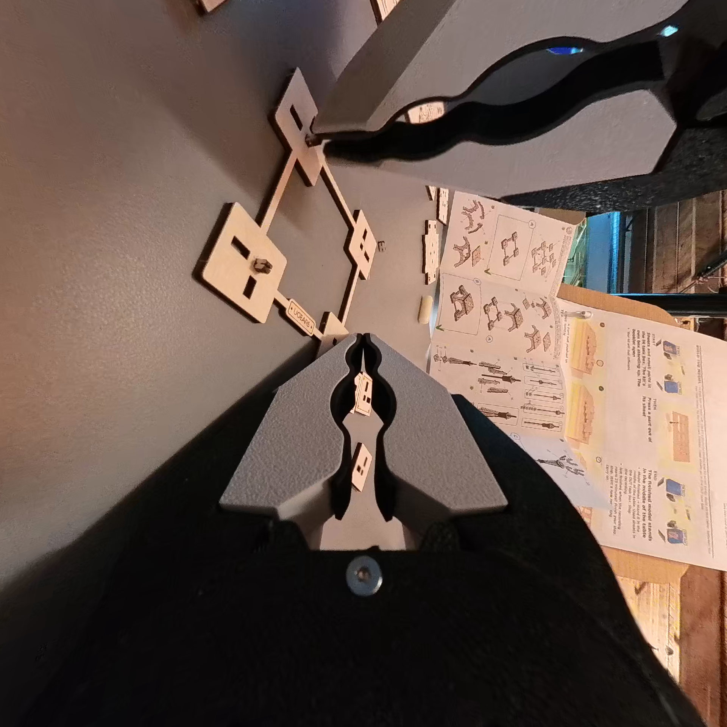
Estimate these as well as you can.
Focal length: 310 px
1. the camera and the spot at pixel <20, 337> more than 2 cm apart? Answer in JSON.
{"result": true}
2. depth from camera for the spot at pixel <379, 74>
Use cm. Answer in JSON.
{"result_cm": 8.2}
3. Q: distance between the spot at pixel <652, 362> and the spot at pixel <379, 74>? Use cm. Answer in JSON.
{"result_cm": 49.4}
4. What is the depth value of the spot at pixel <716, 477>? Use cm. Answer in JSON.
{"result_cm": 37.4}
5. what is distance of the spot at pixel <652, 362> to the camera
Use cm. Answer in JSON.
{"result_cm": 39.7}
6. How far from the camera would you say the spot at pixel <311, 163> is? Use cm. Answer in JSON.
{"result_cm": 11.3}
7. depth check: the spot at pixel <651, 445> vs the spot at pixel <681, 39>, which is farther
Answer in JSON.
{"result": "spot at pixel <651, 445>"}
